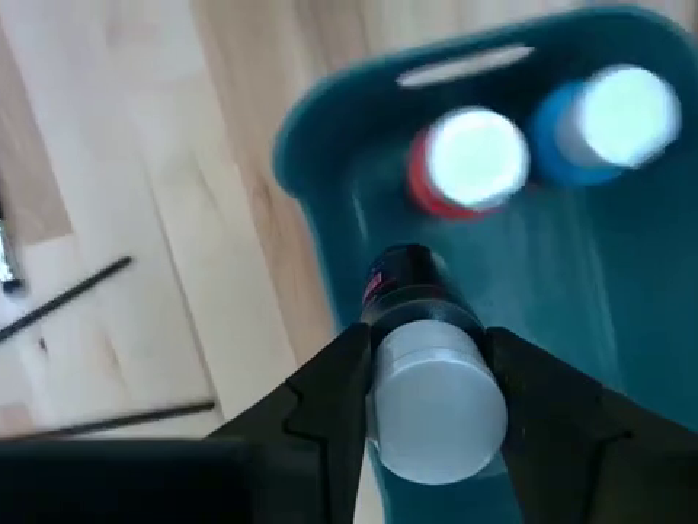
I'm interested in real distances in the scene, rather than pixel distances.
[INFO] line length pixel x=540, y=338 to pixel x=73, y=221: 23.9 cm.
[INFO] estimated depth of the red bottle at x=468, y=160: 12.4 cm.
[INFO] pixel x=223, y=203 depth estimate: 23.6 cm.
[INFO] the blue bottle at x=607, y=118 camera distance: 12.0 cm.
